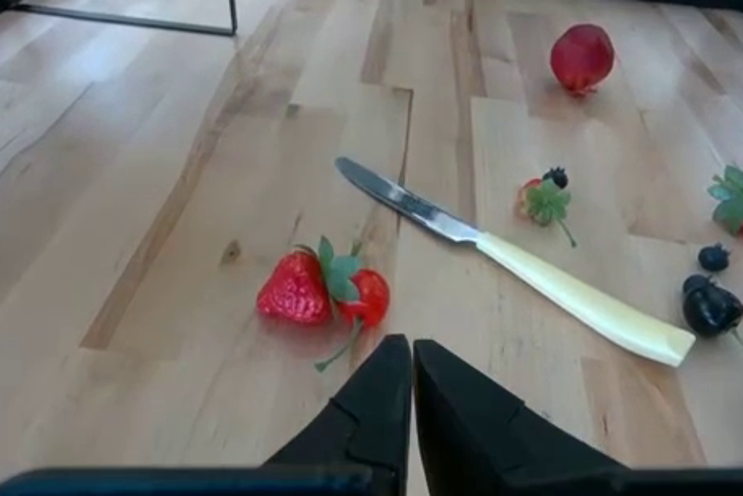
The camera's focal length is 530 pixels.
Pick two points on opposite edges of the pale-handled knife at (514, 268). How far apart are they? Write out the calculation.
Real span ≈ 18.4 cm
Edges: (361, 190), (685, 355)
Span in the image = √((685 − 361)² + (355 − 190)²) = 364 px
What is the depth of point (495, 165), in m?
0.342
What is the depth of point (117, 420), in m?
0.201
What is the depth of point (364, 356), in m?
0.230
